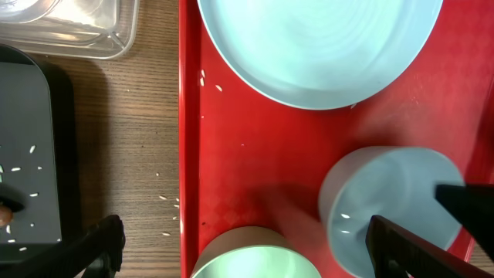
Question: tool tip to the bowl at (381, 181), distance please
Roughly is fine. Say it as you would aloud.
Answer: Nineteen centimetres.

